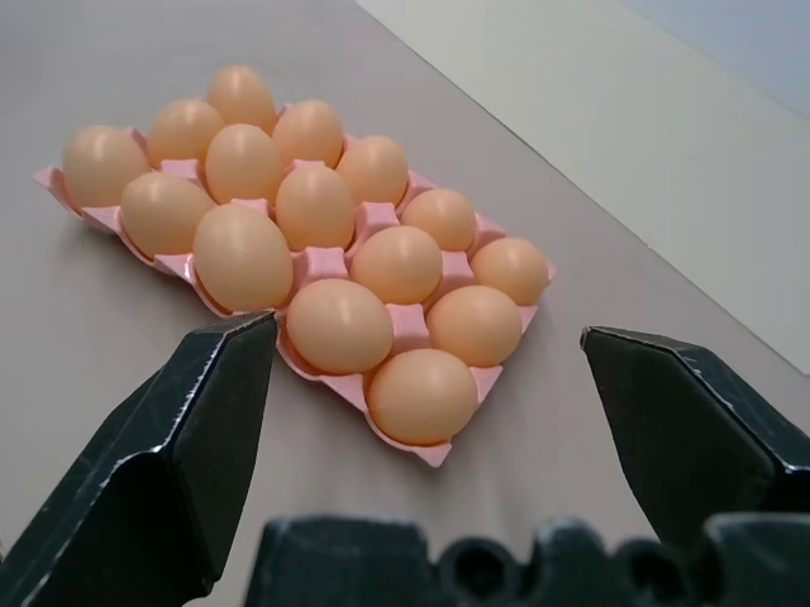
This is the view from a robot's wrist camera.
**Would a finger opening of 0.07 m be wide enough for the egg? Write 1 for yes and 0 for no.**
1

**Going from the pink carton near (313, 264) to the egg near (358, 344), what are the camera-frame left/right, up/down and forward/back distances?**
right: 0.02 m, down: 0.03 m and back: 0.03 m

